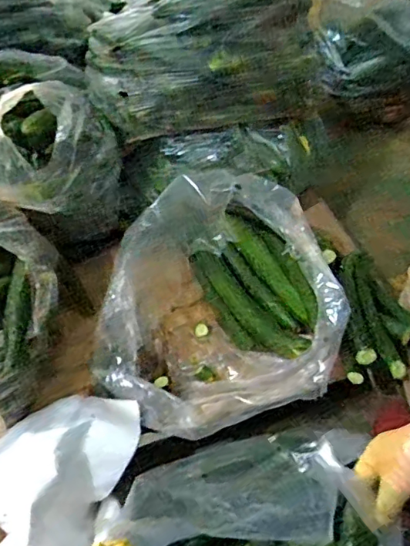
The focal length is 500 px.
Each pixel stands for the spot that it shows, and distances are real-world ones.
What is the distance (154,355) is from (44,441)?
1.016ft

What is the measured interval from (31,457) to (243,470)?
0.313 meters

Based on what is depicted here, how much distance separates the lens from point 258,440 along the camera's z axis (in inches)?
32.51

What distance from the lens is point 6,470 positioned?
750 millimetres

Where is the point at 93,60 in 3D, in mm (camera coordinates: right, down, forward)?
(-214, -413, 989)

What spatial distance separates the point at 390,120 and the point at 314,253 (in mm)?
815

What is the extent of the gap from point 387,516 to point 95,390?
21.38 inches

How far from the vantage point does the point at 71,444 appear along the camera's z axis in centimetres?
77.2

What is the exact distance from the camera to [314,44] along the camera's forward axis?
1578mm

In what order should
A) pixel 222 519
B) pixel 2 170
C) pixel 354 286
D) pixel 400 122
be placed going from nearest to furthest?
pixel 222 519, pixel 2 170, pixel 354 286, pixel 400 122

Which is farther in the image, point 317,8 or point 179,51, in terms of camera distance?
point 317,8

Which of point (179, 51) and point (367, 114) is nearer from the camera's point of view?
point (179, 51)

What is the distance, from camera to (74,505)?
2.548 ft

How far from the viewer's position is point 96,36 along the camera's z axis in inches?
37.43

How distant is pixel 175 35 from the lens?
900 mm

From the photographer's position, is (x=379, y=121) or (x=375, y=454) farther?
(x=379, y=121)

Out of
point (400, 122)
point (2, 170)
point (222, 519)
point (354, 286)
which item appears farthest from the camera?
point (400, 122)

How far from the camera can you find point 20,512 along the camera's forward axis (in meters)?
0.707

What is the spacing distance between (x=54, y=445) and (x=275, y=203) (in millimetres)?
533

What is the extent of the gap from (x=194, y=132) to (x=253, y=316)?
1.275 feet

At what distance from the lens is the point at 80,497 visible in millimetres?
787

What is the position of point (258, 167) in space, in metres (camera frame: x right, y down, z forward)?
(0.109, -0.212, 1.001)

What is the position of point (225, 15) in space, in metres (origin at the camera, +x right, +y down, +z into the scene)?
(0.039, -0.465, 0.904)
